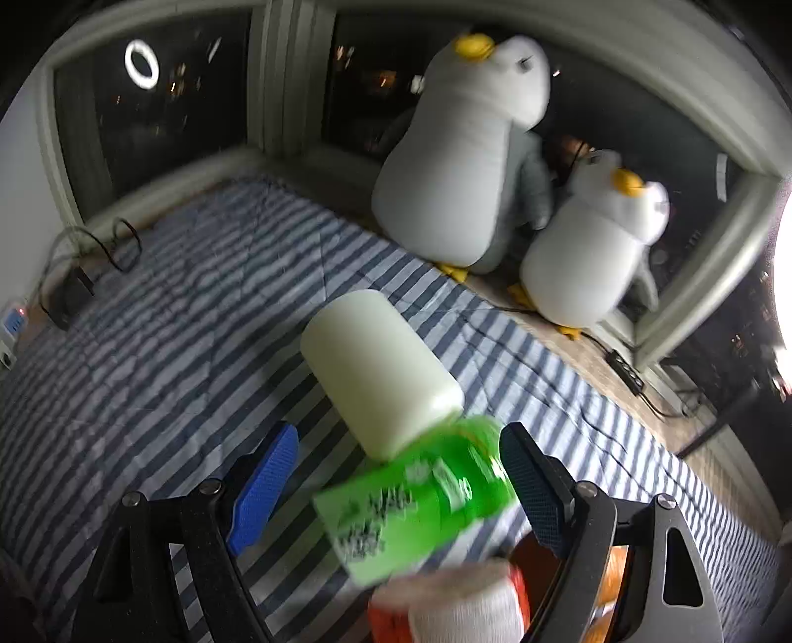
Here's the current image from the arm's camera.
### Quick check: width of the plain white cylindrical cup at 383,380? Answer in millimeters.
69 millimeters

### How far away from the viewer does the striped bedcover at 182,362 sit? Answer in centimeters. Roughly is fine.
21 centimeters

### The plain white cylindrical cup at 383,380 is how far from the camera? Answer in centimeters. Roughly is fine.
17 centimeters

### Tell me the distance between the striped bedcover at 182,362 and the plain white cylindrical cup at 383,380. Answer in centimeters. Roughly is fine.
18 centimeters

